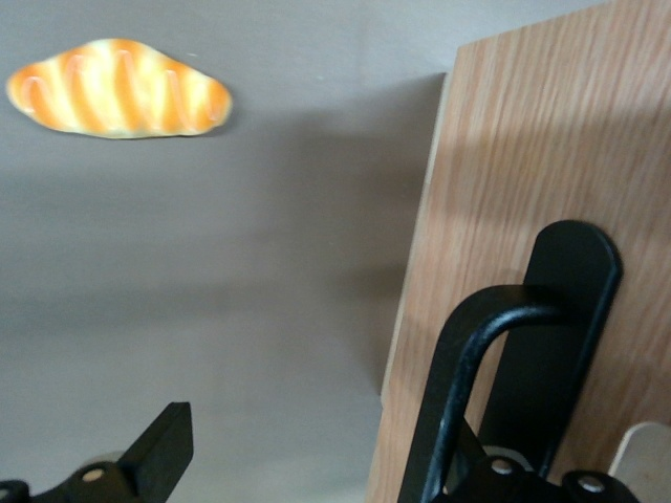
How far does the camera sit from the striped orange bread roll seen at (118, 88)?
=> 26.1 cm
